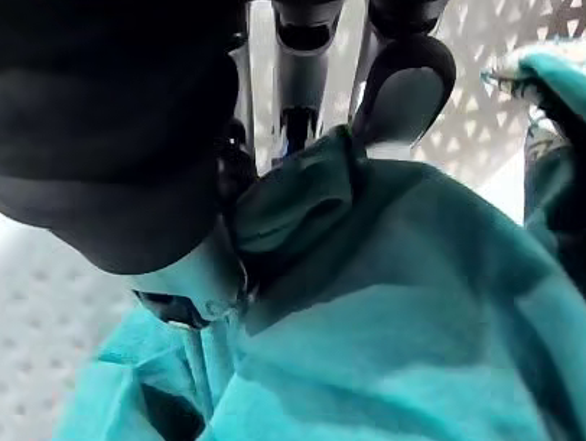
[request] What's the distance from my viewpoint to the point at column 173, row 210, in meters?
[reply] Approximately 0.067 m.
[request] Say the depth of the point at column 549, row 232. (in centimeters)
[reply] Approximately 12.5 cm.
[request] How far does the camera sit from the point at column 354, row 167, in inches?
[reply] Approximately 4.0 in.
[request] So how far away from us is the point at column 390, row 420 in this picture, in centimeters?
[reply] Approximately 8.4 cm.
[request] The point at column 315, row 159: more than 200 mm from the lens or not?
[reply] No.
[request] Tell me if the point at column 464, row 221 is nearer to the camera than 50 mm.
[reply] No.
